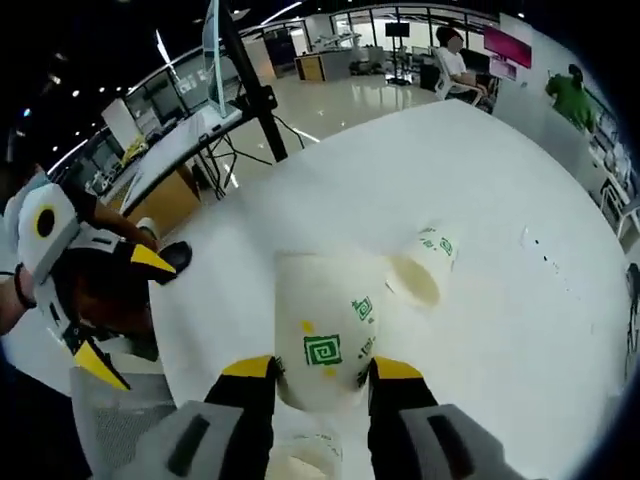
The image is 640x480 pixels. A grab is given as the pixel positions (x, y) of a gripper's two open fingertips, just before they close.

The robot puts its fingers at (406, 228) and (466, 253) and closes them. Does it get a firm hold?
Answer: Yes

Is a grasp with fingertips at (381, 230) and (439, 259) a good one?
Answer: No

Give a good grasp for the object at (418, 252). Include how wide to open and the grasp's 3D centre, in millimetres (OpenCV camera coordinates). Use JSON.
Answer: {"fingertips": [[397, 243], [458, 274]], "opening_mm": 77, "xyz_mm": [115, 2, 205]}

